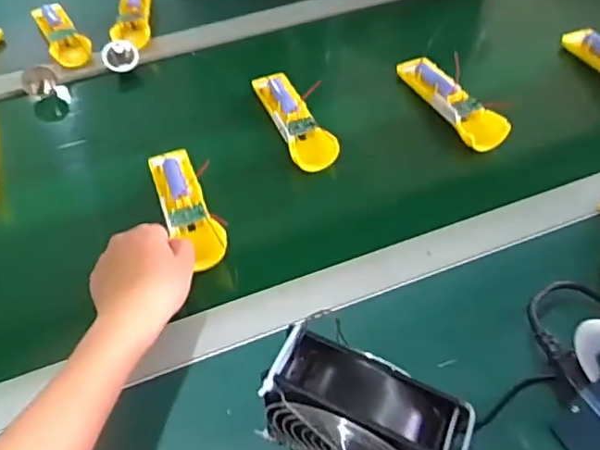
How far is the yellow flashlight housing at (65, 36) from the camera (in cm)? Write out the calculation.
Endpoints: (49, 3), (80, 68)
Actual size: about 10.1 cm
Apparent size = sqrt((80 - 49)^2 + (68 - 3)^2) = 72 px
Focal length: about 560 px
Depth = focal length * actual size / apparent size = 560 * 10.1 / 72 = 78.6 cm
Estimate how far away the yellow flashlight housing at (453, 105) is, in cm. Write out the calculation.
Endpoints: (396, 64), (501, 144)
Actual size: about 15.7 cm
Apparent size = sqrt((501 - 396)^2 + (144 - 64)^2) = 132 px
Depth = focal length * actual size / apparent size = 560 * 15.7 / 132 = 66.6 cm
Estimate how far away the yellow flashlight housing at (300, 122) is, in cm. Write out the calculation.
Endpoints: (272, 74), (325, 169)
Actual size: about 12.9 cm
Apparent size = sqrt((325 - 272)^2 + (169 - 74)^2) = 109 px
Depth = focal length * actual size / apparent size = 560 * 12.9 / 109 = 66.3 cm
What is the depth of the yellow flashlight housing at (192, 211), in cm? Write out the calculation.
Endpoints: (158, 155), (214, 267)
Actual size: about 12.6 cm
Apparent size = sqrt((214 - 158)^2 + (267 - 155)^2) = 125 px
Depth = focal length * actual size / apparent size = 560 * 12.6 / 125 = 56.4 cm
